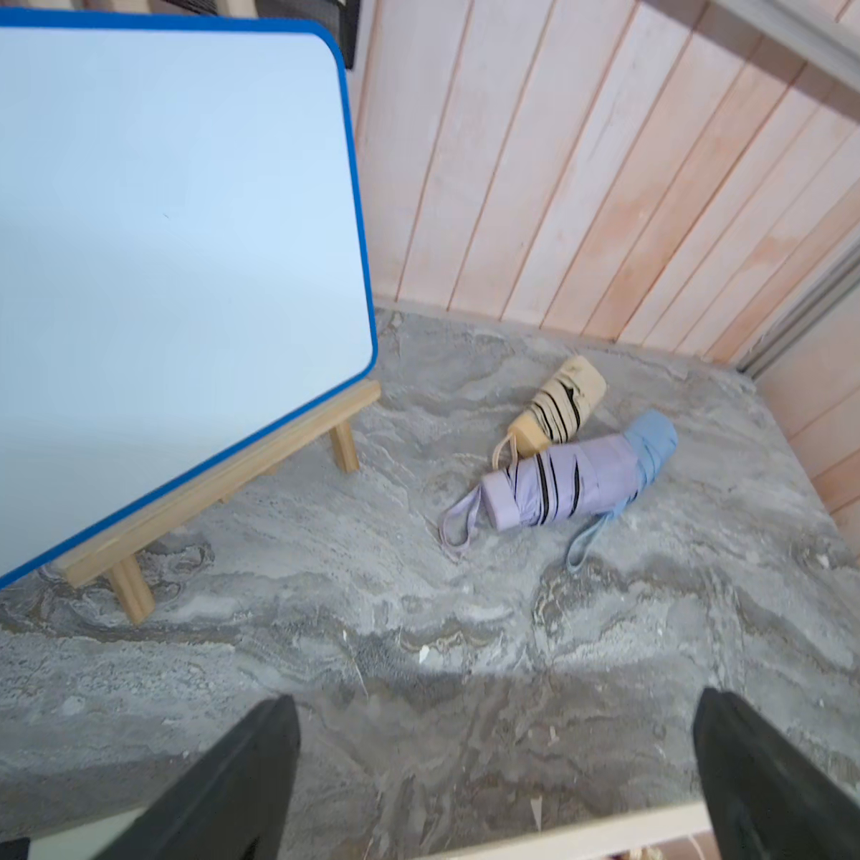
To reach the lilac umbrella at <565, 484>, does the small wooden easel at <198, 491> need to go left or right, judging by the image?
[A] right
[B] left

[A]

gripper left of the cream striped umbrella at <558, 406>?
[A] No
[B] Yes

[B]

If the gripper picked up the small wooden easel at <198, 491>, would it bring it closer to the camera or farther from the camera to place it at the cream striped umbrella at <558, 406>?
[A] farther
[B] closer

[A]

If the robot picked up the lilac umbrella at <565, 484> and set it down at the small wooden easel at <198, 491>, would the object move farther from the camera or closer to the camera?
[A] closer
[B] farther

[A]

